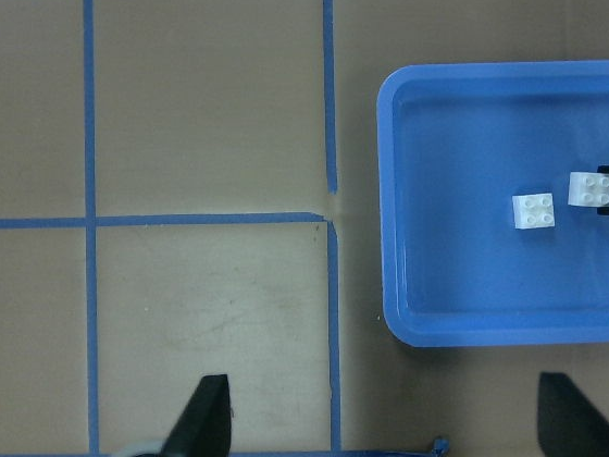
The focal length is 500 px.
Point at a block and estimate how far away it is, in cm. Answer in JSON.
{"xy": [534, 212], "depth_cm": 47.9}
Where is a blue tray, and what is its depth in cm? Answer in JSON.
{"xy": [473, 135], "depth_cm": 50.0}
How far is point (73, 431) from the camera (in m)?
0.50
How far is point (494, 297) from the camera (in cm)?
49.9
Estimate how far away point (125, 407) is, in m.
0.50
